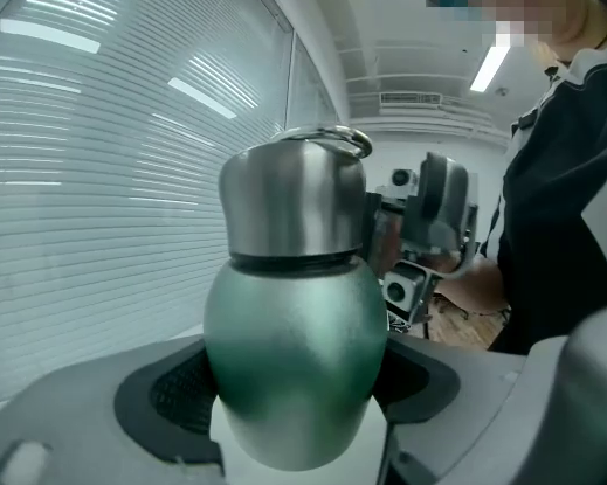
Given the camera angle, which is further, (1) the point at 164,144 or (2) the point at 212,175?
(2) the point at 212,175

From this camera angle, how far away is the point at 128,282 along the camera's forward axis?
0.958 feet

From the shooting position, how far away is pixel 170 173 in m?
0.368

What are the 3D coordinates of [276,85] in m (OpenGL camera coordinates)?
(-0.120, 0.785, -0.713)

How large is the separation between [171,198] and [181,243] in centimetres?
12.8

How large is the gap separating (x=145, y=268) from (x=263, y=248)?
1.504 ft

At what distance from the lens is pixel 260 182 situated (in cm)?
6.3

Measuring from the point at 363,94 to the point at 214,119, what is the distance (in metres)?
3.077

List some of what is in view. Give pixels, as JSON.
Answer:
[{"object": "ring-topped lid", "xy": [294, 206]}]

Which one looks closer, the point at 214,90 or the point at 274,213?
the point at 274,213

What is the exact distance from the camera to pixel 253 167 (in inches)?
2.47

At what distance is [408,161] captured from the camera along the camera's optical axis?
2.667 m

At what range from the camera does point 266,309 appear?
61 millimetres

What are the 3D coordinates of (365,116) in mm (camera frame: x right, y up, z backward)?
(1054, 2101, -2547)

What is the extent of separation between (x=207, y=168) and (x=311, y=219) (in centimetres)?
54.7

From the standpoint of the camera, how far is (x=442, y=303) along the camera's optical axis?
2398mm

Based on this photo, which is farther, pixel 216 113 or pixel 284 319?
pixel 216 113

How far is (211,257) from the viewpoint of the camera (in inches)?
20.82
